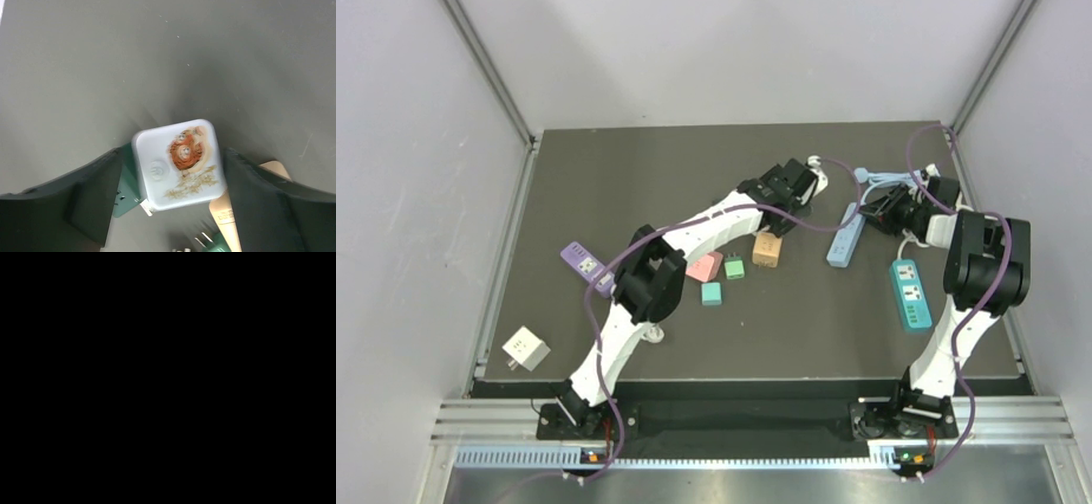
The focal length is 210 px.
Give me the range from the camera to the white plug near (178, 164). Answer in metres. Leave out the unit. 0.138
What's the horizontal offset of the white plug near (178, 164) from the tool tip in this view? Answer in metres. right 0.004
